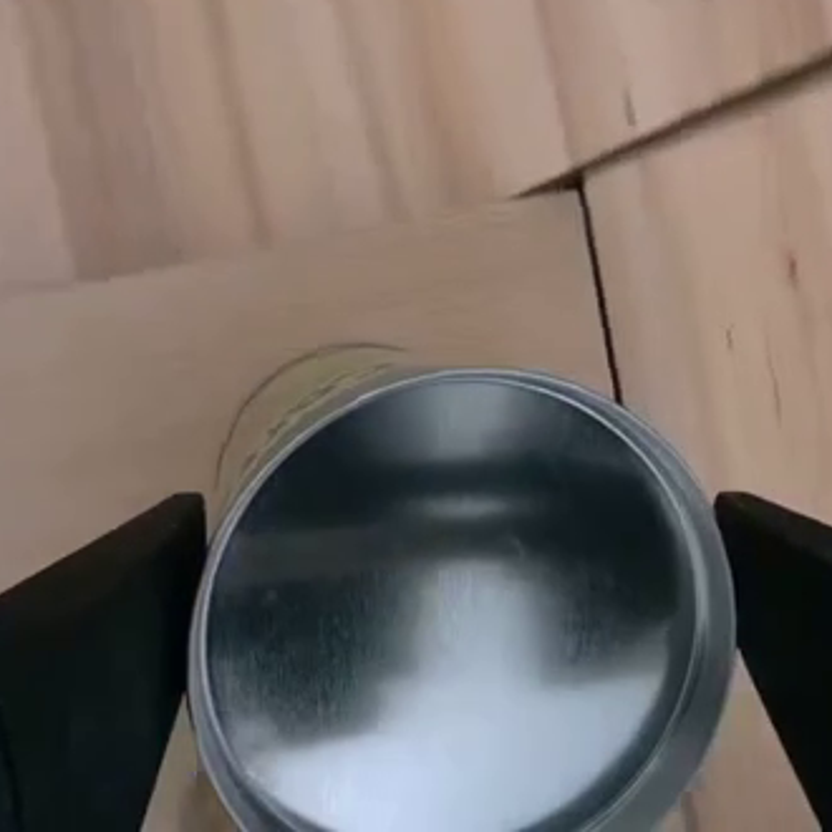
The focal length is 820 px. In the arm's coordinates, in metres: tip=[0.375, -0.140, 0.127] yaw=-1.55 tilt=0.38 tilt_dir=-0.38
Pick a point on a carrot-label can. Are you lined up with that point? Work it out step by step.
Carrot-label can: pixel (450, 631)
Where the gripper would land: (471, 523)
Offset right in the picture ~ -0.004 m
Offset up in the picture ~ -0.013 m
Picture right, in the arm's axes = (cos(yaw), sin(yaw)) = (cos(-1.55), sin(-1.55)) = (0.021, -1.000)
Picture up, in the arm's axes = (-sin(yaw), cos(yaw)) = (1.000, 0.021)
Move = offset right * picture right + offset up * picture up = -0.004 * (0.021, -1.000) + (-0.013) * (1.000, 0.021) = (-0.013, 0.004) m
Target = tip + move = (0.375, -0.140) + (-0.013, 0.004) = (0.362, -0.136) m
Length of the move = sqrt((-0.013)**2 + 0.004**2) = 0.014 m
Lined up (within 0.02 m)? 0.014 < 0.02, so yes
